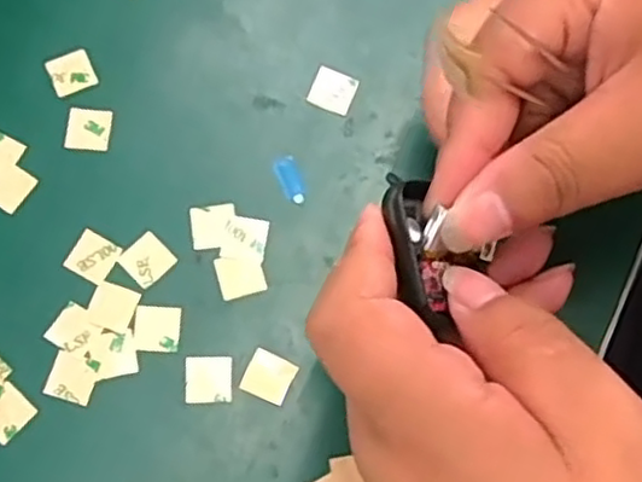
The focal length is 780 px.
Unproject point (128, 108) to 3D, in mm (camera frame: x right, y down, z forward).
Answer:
(-70, -48, 287)

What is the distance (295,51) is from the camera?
296 mm

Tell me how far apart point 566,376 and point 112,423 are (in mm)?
146

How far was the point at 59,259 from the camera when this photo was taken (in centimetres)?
26.8

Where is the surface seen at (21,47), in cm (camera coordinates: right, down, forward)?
(-11.1, -7.1, 29.1)

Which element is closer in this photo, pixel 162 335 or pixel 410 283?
pixel 410 283

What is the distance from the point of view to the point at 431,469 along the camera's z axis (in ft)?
0.599

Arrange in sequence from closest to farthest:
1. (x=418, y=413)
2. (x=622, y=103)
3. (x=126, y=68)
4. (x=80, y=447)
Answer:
1. (x=418, y=413)
2. (x=622, y=103)
3. (x=80, y=447)
4. (x=126, y=68)

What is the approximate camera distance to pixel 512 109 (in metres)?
0.220

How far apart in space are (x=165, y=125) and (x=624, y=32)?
155 mm

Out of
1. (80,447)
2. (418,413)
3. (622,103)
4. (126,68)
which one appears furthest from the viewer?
(126,68)

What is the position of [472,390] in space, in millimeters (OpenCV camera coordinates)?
(36, 36, 187)

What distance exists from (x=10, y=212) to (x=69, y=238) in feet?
0.076

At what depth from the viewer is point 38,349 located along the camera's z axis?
0.257 meters

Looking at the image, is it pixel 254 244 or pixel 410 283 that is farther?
pixel 254 244

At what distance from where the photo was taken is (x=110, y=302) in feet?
0.867

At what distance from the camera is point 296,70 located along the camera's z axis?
294mm

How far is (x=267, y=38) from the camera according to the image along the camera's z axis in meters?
0.298

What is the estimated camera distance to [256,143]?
284 mm

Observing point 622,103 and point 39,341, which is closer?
point 622,103

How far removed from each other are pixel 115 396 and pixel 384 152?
0.418 feet

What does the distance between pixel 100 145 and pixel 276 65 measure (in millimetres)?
71

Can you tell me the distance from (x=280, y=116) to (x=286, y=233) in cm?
4.4
